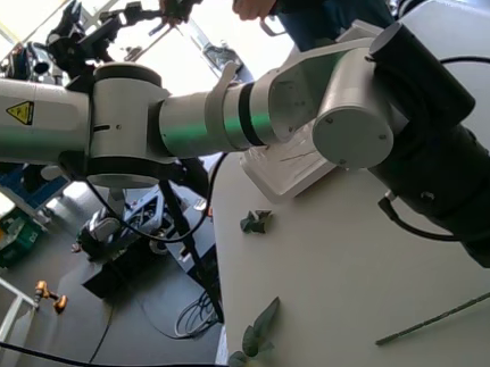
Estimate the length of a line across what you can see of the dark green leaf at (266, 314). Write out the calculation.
Actual span ≈ 6.5 cm
Edge pixels: (257, 338), (274, 298)
Span in pixels = √((274 - 257)² + (338 - 298)²) = 43 px
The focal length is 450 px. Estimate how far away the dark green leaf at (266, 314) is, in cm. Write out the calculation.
Depth = focal length · actual span / span in pixels = 450 · 6.5 / 43 = 68.0 cm
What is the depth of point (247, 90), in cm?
44.4
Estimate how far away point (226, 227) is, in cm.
94.4
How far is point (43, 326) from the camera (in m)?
2.987
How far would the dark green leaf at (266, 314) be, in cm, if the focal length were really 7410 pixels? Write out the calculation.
Depth = focal length · actual span / span in pixels = 7410 · 6.5 / 43 = 1120.1 cm
